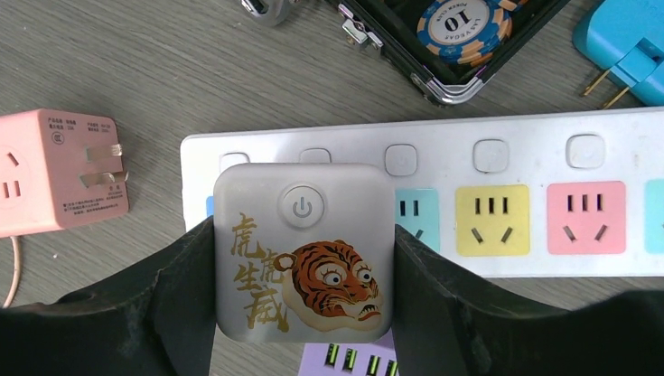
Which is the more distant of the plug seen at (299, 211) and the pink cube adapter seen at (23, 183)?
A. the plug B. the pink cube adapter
B.

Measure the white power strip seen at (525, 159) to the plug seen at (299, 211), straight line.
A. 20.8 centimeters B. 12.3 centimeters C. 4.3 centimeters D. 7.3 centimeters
B.

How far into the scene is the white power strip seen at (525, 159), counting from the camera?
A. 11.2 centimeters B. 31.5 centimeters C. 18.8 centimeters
C.

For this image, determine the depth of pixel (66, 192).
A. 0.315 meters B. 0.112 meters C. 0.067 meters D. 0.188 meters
D.

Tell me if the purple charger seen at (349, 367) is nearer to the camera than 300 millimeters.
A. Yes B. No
A.

